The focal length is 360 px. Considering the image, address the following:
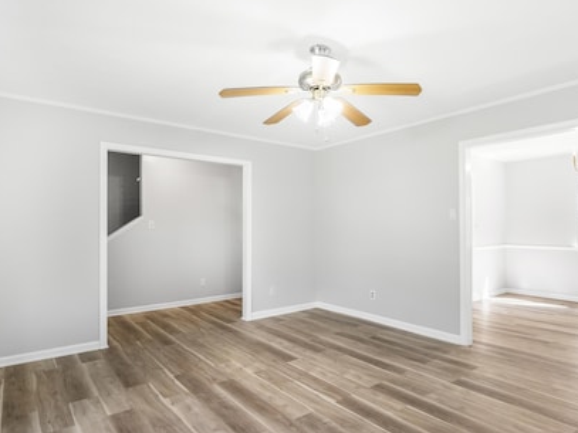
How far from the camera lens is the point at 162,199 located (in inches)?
241

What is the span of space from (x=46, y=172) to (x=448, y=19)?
387 centimetres

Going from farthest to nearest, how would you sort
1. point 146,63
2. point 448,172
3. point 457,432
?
point 448,172 → point 146,63 → point 457,432

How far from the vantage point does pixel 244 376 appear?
315 cm

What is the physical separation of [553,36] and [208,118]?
11.2 ft

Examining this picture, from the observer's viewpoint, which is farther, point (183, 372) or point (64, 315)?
point (64, 315)

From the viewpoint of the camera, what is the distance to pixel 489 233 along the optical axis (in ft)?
21.4

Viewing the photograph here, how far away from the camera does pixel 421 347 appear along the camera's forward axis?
3.66 m

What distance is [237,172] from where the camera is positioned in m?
6.76

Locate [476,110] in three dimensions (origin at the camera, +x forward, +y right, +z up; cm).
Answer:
(360, 199, 112)

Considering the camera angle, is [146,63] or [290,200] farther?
[290,200]

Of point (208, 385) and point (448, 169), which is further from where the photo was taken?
point (448, 169)

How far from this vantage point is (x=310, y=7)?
81.4 inches

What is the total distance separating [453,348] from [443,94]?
102 inches

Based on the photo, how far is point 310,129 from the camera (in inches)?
185

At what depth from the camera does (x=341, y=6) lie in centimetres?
203

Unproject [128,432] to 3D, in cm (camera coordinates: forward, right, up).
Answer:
(239, -99, -136)

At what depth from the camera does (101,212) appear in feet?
13.7

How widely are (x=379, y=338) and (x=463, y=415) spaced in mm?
1753

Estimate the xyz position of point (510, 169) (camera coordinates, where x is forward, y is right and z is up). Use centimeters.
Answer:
(673, 447, 94)

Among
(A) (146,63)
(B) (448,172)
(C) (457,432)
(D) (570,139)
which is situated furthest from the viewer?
(D) (570,139)

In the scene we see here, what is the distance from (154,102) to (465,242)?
11.6 ft

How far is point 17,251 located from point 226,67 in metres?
2.69
